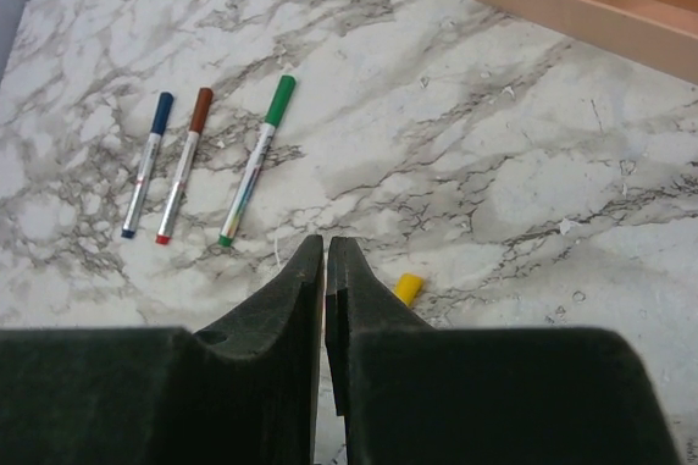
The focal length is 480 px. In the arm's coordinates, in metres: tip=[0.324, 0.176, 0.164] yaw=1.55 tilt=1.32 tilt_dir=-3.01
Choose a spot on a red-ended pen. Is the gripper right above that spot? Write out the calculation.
Red-ended pen: at (205, 93)
Going straight down, the gripper lands at: (470, 305)
Error right in the image ~ -0.212 m
Error up in the image ~ 0.201 m
Image right, in the arm's axes = (cos(yaw), sin(yaw)) = (cos(1.55), sin(1.55)) = (0.021, 1.000)
Image up, in the arm's axes = (-sin(yaw), cos(yaw)) = (-1.000, 0.021)
Move = error right * image right + error up * image up = -0.212 * (0.021, 1.000) + 0.201 * (-1.000, 0.021) = (-0.205, -0.208) m
Goal = tip + move = (0.324, 0.176) + (-0.205, -0.208) = (0.119, -0.032) m
Length of the move = sqrt((-0.205)**2 + (-0.208)**2) = 0.292 m
Lined up (within 0.02 m)? 0.292 >= 0.02, so no
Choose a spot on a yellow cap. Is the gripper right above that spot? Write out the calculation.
Yellow cap: at (409, 284)
Going straight down, the gripper lands at: (470, 305)
Error right in the image ~ -0.032 m
Error up in the image ~ 0.013 m
Image right, in the arm's axes = (cos(yaw), sin(yaw)) = (cos(1.55), sin(1.55)) = (0.021, 1.000)
Image up, in the arm's axes = (-sin(yaw), cos(yaw)) = (-1.000, 0.021)
Move = error right * image right + error up * image up = -0.032 * (0.021, 1.000) + 0.013 * (-1.000, 0.021) = (-0.014, -0.032) m
Goal = tip + move = (0.324, 0.176) + (-0.014, -0.032) = (0.310, 0.144) m
Length of the move = sqrt((-0.014)**2 + (-0.032)**2) = 0.035 m
Lined up (within 0.02 m)? 0.035 >= 0.02, so no
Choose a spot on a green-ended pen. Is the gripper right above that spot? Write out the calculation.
Green-ended pen: at (287, 86)
Going straight down, the gripper lands at: (470, 305)
Error right in the image ~ -0.123 m
Error up in the image ~ 0.178 m
Image right, in the arm's axes = (cos(yaw), sin(yaw)) = (cos(1.55), sin(1.55)) = (0.021, 1.000)
Image up, in the arm's axes = (-sin(yaw), cos(yaw)) = (-1.000, 0.021)
Move = error right * image right + error up * image up = -0.123 * (0.021, 1.000) + 0.178 * (-1.000, 0.021) = (-0.181, -0.119) m
Goal = tip + move = (0.324, 0.176) + (-0.181, -0.119) = (0.143, 0.057) m
Length of the move = sqrt((-0.181)**2 + (-0.119)**2) = 0.217 m
Lined up (within 0.02 m)? 0.217 >= 0.02, so no
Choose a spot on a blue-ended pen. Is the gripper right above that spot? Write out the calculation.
Blue-ended pen: at (165, 101)
Going straight down, the gripper lands at: (470, 305)
Error right in the image ~ -0.266 m
Error up in the image ~ 0.210 m
Image right, in the arm's axes = (cos(yaw), sin(yaw)) = (cos(1.55), sin(1.55)) = (0.021, 1.000)
Image up, in the arm's axes = (-sin(yaw), cos(yaw)) = (-1.000, 0.021)
Move = error right * image right + error up * image up = -0.266 * (0.021, 1.000) + 0.210 * (-1.000, 0.021) = (-0.216, -0.262) m
Goal = tip + move = (0.324, 0.176) + (-0.216, -0.262) = (0.108, -0.086) m
Length of the move = sqrt((-0.216)**2 + (-0.262)**2) = 0.340 m
Lined up (within 0.02 m)? 0.340 >= 0.02, so no
